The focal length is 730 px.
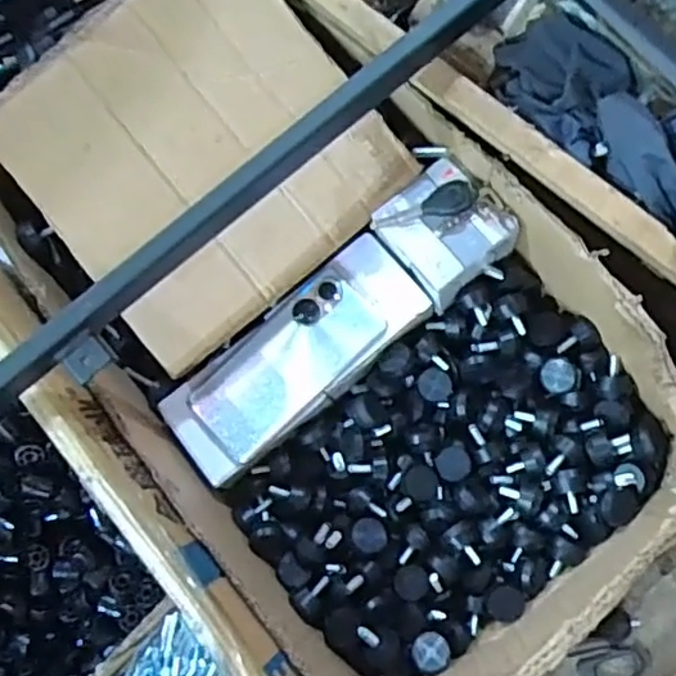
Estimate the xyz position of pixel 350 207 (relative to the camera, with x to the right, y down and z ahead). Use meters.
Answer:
(0.010, -0.101, 0.570)

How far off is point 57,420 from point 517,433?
0.343 m

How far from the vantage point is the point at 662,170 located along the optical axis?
468 mm

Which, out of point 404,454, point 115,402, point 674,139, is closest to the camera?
point 674,139

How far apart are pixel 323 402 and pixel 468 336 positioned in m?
0.130

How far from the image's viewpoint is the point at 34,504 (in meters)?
0.581

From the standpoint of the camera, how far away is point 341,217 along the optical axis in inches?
22.54

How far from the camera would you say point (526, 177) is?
525 millimetres

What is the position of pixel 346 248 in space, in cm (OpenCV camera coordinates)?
(0.7, -7.2, 59.6)

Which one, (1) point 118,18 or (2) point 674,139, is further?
(1) point 118,18

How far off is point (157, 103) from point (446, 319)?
28.7cm

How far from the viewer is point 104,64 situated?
23.14 inches

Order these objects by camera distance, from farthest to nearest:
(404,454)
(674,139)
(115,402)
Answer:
1. (404,454)
2. (115,402)
3. (674,139)

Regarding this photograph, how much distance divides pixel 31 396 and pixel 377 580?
0.941 feet

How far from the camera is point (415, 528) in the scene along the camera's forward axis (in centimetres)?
57.8

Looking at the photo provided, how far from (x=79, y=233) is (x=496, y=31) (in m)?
0.359

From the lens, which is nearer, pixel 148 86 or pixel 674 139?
pixel 674 139

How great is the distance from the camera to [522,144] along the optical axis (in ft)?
1.634

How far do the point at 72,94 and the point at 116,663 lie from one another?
442 millimetres

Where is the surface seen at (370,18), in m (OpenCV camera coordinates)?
(0.024, -0.230, 0.529)

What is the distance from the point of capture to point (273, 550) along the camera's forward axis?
57.5 centimetres

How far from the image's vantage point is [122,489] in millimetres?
490
